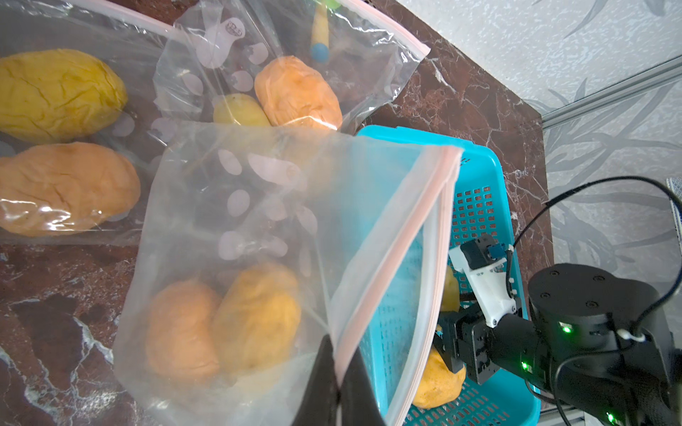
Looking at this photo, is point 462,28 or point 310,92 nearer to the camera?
point 310,92

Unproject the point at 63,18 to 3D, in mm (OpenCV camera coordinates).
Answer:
(-256, -168, 221)

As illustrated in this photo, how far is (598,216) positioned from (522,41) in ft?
1.495

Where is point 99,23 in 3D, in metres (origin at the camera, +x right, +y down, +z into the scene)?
(-0.236, -0.174, 0.235)

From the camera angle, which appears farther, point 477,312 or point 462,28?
point 462,28

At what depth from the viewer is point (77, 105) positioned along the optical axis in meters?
0.189

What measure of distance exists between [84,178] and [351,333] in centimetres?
22.7

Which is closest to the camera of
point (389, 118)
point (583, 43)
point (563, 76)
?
point (389, 118)

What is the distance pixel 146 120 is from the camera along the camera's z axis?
9.62 inches

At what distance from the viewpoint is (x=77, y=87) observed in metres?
0.187

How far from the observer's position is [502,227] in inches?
13.83

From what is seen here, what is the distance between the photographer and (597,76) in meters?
0.604

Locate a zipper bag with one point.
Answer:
[258, 220]

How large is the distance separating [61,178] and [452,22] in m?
0.677

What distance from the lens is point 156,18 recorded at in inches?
10.38

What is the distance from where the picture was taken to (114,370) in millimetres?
196

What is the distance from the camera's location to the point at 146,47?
9.96 inches

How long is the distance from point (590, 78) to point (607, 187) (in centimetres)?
26.7
